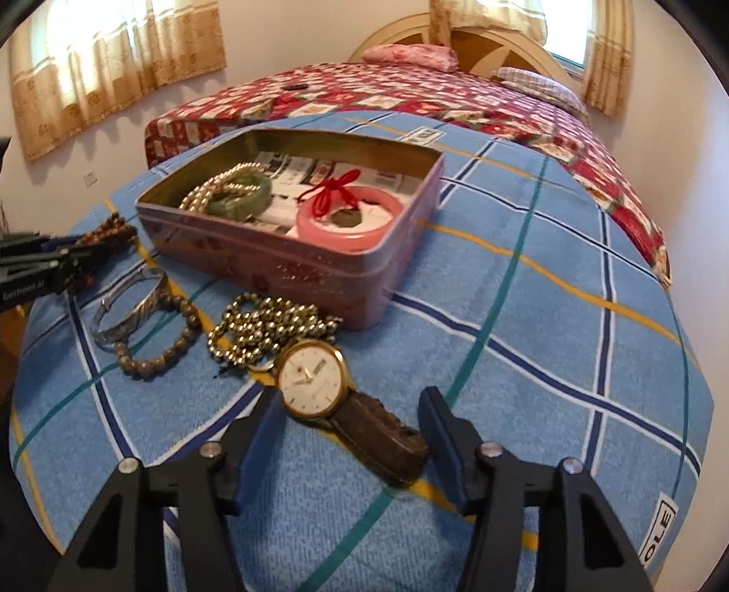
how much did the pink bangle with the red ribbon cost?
can't tell from the photo
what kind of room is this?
It looks like a bedroom, with a bed and curtained windows in the background.
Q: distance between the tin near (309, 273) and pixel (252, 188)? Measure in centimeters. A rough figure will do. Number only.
15
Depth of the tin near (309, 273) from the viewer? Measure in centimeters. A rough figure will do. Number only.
13
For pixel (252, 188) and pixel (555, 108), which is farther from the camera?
pixel (555, 108)
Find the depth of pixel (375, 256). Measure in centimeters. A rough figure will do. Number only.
12
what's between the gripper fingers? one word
watch
